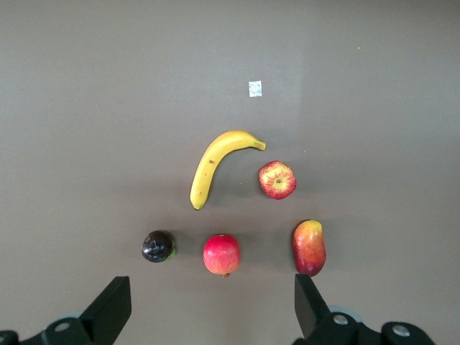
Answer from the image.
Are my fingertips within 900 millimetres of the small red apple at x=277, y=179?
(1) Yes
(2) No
1
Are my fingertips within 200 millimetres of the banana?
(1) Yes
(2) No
2
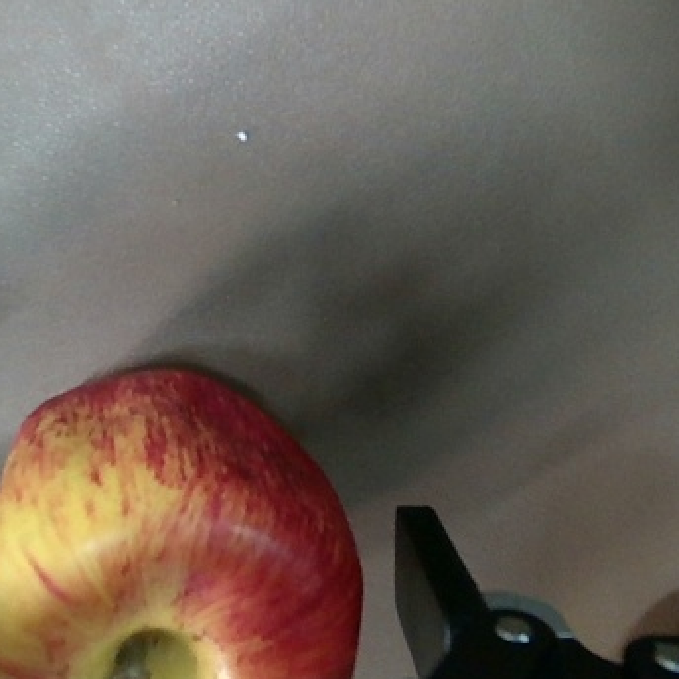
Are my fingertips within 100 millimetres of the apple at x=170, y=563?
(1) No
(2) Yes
2
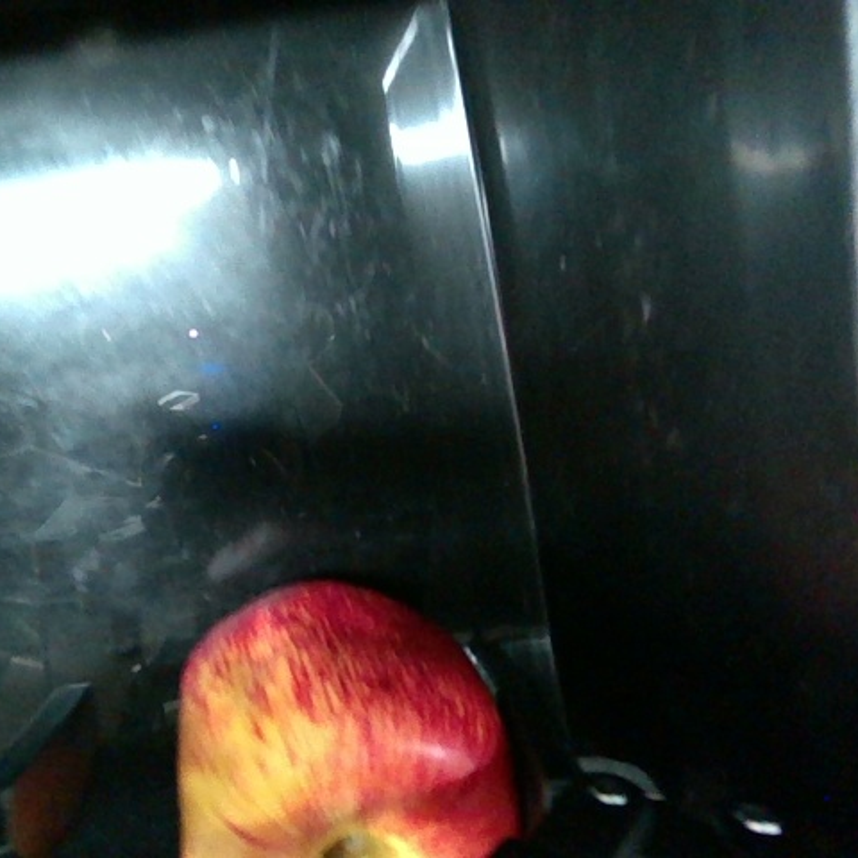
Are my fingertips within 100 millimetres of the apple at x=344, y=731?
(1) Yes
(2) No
1
